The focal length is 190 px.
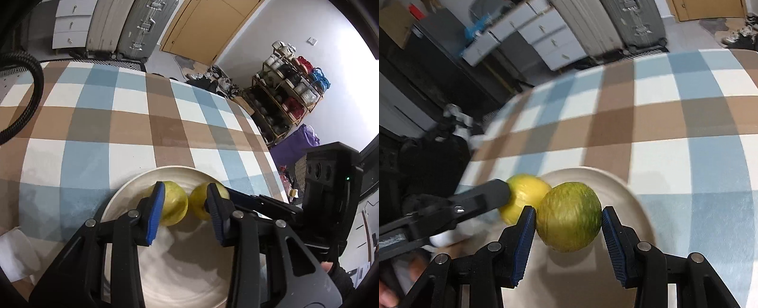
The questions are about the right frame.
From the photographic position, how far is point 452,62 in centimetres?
138.7

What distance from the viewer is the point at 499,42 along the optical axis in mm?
1263

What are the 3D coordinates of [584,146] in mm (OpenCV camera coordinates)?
(21, -11, 250)

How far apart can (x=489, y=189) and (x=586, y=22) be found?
1.37 m

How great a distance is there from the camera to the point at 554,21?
3.612 feet

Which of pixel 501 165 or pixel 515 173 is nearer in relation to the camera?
pixel 515 173

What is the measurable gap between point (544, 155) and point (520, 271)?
22.2 cm

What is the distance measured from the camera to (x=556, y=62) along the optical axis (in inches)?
56.43

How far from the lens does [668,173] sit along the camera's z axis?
0.17 meters

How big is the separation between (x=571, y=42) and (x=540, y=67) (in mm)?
765

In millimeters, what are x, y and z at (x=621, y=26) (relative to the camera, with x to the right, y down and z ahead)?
(373, -911, 1045)

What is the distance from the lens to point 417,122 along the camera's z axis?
234.5cm

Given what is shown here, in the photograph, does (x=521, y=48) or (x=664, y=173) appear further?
(x=521, y=48)

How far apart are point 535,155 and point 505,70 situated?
1988 millimetres

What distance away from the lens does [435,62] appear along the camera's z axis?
137.8 centimetres

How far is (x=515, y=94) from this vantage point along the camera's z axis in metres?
1.91

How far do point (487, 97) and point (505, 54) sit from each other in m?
0.56

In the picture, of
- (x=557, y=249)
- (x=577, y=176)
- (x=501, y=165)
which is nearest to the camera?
(x=557, y=249)

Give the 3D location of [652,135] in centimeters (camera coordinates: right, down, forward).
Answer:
(9.8, -2.3, 20.1)

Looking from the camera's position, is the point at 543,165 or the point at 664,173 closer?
the point at 664,173

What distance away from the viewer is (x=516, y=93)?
1.91 m

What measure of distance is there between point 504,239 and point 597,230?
2.35 inches

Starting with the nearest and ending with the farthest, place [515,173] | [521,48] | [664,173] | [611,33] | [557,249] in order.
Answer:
[557,249] < [664,173] < [515,173] < [611,33] < [521,48]
